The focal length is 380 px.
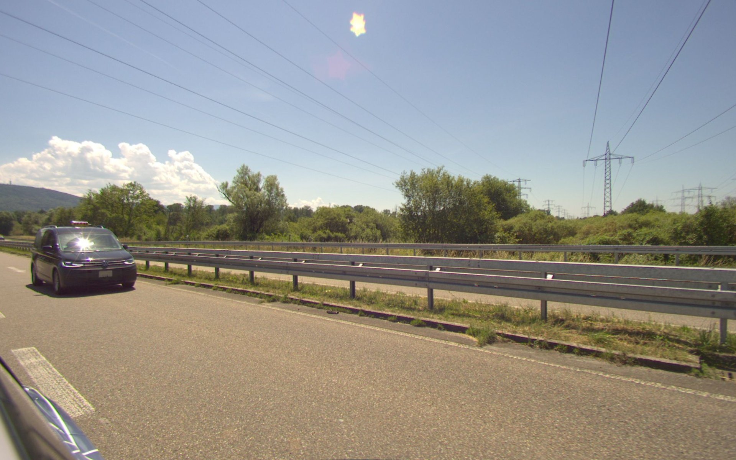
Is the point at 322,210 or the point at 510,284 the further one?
the point at 322,210

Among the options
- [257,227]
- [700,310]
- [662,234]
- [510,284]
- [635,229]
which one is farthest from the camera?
[257,227]

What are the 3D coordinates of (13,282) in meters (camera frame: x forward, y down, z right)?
(13.32, 1.82, -12.14)

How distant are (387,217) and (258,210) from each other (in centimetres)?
1823

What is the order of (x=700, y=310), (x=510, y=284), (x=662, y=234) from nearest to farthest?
(x=700, y=310) → (x=510, y=284) → (x=662, y=234)

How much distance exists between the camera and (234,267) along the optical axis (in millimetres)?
10944

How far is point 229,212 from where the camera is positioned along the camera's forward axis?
58.6 meters

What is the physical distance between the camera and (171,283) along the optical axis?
12.1 meters

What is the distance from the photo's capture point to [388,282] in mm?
7275

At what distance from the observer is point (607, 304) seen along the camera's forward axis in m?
4.94

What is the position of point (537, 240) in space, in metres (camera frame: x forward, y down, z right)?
(35.81, 1.11, 16.42)

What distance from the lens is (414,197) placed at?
31929 mm

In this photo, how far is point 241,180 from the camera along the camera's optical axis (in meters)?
54.7

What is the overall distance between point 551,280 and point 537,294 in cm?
59

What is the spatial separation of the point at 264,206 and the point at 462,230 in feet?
97.3

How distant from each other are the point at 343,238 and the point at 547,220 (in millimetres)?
21890

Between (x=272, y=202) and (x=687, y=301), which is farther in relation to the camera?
(x=272, y=202)

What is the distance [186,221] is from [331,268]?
60.5 meters

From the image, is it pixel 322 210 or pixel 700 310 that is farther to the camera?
pixel 322 210

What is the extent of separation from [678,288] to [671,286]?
0.66m

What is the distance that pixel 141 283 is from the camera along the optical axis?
12.5m

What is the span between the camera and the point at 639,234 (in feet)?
82.2

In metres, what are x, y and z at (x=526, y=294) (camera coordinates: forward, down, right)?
(5.62, 0.94, 2.41)
